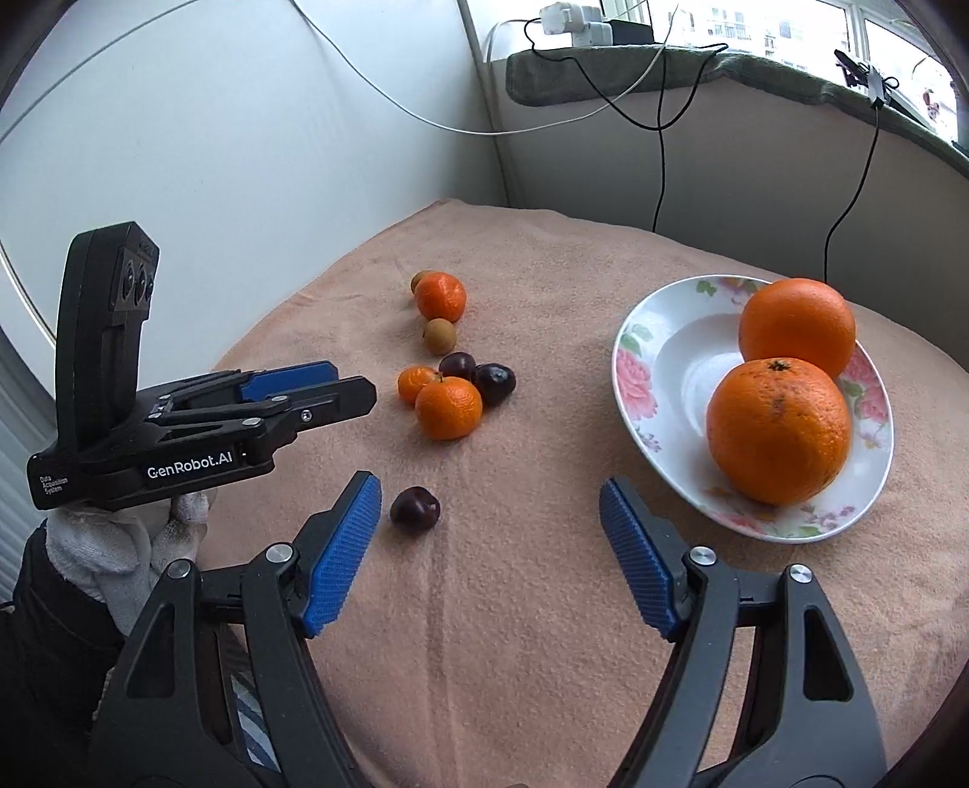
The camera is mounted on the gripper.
The dark plum at (415, 510) — how wide is it in reality? Answer: Just about 23 millimetres.
Quick check: how far is the white floral plate at (674, 351) from the dark plum at (415, 510)? Answer: Roughly 169 millimetres.
Report the depth value at the white floral plate at (674, 351). Answer: The camera is 202 millimetres from the white floral plate at (674, 351).
Tell me: the large orange at (779, 419) or the cloth at (489, 652), which is nearer the camera? Answer: Looks like the large orange.
